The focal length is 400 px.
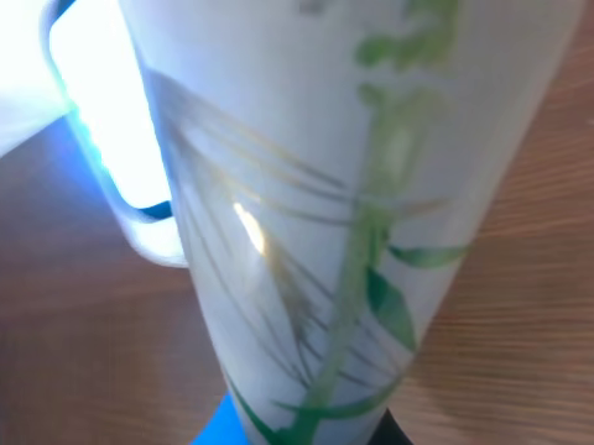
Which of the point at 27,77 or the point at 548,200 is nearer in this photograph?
the point at 548,200

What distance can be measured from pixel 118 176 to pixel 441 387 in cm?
15.3

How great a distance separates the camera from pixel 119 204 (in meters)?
0.160

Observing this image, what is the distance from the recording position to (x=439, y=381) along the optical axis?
16.1 centimetres

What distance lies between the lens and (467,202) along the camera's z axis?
0.145 metres

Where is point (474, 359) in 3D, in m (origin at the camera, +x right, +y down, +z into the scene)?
(0.068, 0.053, 0.154)

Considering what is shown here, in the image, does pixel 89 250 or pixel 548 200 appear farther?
pixel 89 250

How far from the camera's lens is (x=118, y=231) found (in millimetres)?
279

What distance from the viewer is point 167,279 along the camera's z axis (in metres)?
0.251

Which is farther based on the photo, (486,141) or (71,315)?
(71,315)

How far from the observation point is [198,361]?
9.33 inches

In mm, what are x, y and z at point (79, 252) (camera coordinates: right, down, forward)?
(-167, 23, 308)

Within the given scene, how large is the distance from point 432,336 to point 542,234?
57mm

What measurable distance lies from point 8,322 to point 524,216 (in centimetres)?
44.0

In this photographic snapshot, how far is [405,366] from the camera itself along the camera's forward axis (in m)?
0.167

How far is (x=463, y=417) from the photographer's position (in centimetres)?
15.7

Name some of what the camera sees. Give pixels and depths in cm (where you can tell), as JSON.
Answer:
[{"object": "lit scanner", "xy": [120, 124], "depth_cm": 14.8}, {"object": "tube", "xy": [337, 186]}]

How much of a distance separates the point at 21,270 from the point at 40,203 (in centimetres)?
7.0
